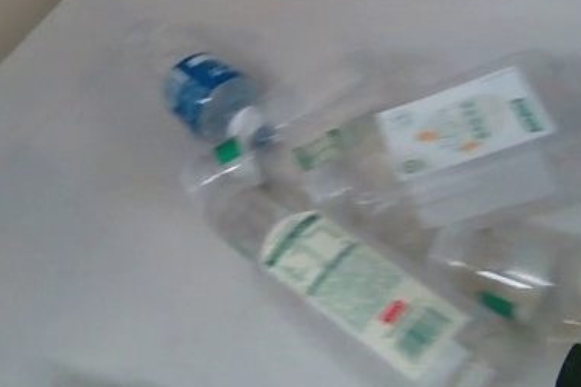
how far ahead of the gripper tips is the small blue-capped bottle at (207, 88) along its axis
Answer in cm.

36.9 centimetres

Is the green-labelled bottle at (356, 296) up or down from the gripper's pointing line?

down

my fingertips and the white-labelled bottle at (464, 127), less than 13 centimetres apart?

no

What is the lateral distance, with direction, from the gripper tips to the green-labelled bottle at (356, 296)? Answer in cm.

4.7 centimetres to the right

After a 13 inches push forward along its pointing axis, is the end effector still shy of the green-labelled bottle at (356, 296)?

no

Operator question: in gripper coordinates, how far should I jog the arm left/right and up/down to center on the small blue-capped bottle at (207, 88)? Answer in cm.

4.0 centimetres to the left, 9.6 centimetres down

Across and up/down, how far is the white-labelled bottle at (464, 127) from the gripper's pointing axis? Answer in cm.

11.8 centimetres to the right, 7.3 centimetres down

